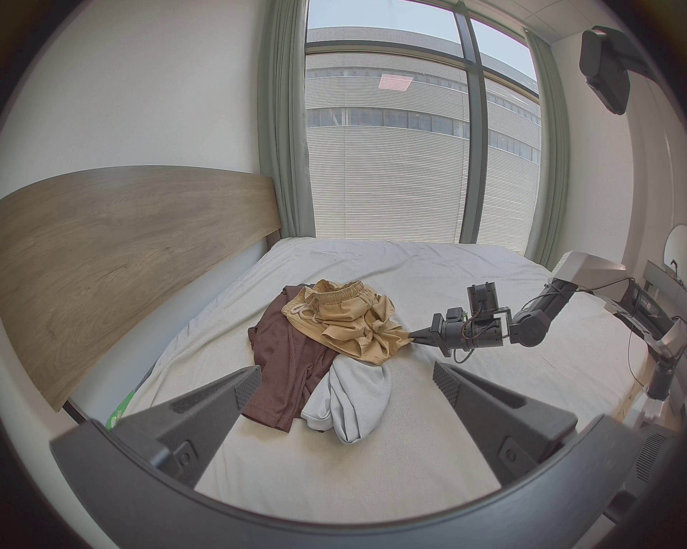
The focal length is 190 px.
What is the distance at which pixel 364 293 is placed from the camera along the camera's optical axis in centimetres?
43.1

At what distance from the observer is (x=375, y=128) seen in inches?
46.60

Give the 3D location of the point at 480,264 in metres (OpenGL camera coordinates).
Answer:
(0.802, 0.061, -0.938)

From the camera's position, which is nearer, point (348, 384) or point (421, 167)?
point (348, 384)

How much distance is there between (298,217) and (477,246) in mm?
1453

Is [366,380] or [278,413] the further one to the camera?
[366,380]

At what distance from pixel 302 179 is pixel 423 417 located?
4.532ft

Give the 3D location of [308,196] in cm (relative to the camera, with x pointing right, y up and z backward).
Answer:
(-25.0, 57.0, -127.7)

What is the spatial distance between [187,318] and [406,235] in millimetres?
1524

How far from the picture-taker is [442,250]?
1.167 metres

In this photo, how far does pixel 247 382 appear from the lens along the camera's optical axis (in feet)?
0.256

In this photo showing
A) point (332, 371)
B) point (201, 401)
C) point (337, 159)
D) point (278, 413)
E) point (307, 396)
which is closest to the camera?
point (201, 401)

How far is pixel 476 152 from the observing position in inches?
45.33

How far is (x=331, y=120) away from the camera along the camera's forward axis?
1.165 meters

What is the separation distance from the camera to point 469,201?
4.402ft

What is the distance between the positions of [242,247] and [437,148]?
159.5 centimetres

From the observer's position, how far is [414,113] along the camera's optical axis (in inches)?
44.15

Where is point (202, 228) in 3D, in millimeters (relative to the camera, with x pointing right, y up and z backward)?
(-524, 171, -579)

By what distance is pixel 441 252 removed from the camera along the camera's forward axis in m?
1.122

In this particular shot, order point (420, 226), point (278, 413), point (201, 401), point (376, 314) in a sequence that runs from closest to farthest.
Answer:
point (201, 401) → point (278, 413) → point (376, 314) → point (420, 226)

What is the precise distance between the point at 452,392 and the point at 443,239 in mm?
1698

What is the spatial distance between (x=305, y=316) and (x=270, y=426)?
25.0cm

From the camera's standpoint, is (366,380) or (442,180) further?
(442,180)
